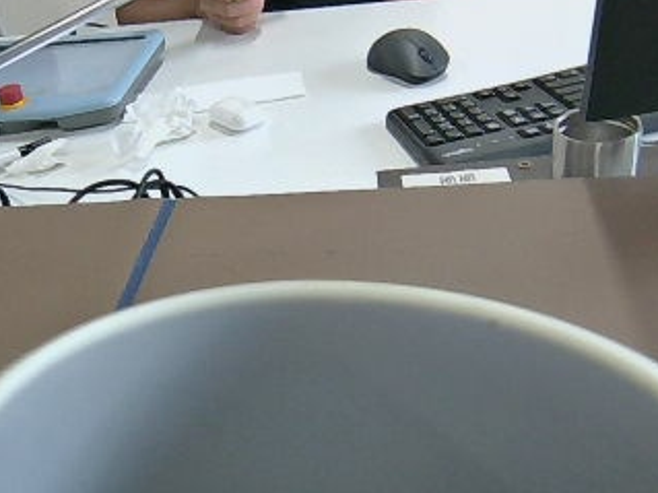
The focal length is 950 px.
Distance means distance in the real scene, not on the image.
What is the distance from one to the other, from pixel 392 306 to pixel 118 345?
0.036 metres

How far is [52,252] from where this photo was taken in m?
0.648

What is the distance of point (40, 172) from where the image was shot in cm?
97.6

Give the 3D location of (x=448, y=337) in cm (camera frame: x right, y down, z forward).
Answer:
(1.5, 1.2, 12.5)

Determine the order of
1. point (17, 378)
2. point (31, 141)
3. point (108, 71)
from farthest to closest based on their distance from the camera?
1. point (108, 71)
2. point (31, 141)
3. point (17, 378)

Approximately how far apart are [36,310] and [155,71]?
64.7 centimetres

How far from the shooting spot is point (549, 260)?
1.924ft

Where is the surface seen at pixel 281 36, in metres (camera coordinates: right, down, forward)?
(-0.062, -0.270, 1.249)

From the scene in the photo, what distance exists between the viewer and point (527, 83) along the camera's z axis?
1.008 meters

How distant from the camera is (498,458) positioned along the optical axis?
0.123 meters

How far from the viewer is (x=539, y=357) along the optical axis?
120 millimetres

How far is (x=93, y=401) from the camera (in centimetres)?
11.6

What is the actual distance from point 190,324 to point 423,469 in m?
0.037

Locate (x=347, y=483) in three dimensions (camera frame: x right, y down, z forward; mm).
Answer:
(3, 33, 132)

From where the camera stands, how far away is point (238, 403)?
0.411 ft

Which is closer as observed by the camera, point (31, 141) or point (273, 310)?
point (273, 310)

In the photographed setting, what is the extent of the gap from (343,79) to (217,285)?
56.6cm

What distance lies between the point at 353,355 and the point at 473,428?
0.018 m

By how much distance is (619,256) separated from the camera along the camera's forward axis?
1.916 ft

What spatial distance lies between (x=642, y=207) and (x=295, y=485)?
0.539m

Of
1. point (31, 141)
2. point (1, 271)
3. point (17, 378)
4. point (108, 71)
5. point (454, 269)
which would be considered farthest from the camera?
point (108, 71)

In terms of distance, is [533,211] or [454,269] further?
[533,211]

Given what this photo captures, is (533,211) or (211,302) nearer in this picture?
(211,302)
